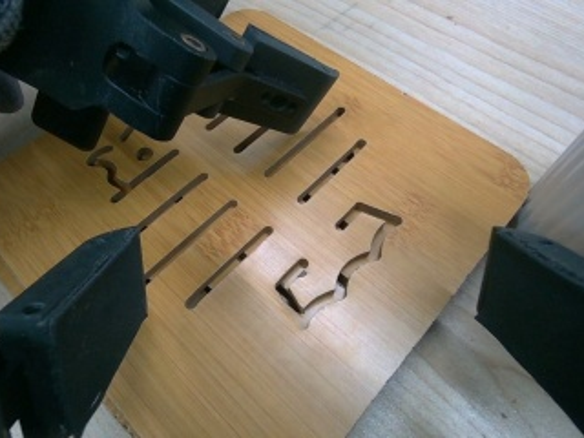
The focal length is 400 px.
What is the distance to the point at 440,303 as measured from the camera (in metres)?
0.114

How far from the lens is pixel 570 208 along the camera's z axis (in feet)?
0.340

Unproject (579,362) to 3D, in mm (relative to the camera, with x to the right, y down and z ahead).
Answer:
(48, 24, 68)

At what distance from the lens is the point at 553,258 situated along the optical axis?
0.247 ft

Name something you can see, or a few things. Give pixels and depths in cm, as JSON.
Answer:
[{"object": "board", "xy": [402, 183], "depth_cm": 13.3}]

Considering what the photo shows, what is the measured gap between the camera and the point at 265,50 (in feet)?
0.343

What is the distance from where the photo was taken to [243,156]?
0.137 m

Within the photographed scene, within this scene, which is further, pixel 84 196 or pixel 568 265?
pixel 84 196

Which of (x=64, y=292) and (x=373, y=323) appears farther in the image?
(x=373, y=323)

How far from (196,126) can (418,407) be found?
0.381ft

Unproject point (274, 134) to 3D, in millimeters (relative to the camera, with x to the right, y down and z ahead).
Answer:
(-6, -30, 142)

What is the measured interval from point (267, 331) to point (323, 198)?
46 millimetres

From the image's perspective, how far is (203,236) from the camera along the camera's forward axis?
0.123m

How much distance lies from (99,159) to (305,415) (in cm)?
10.6

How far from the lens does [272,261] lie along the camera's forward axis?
0.119 meters

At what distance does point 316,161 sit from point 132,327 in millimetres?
82

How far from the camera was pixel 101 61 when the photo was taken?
0.264 ft

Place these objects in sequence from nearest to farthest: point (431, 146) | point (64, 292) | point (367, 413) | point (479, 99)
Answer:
point (64, 292), point (367, 413), point (431, 146), point (479, 99)
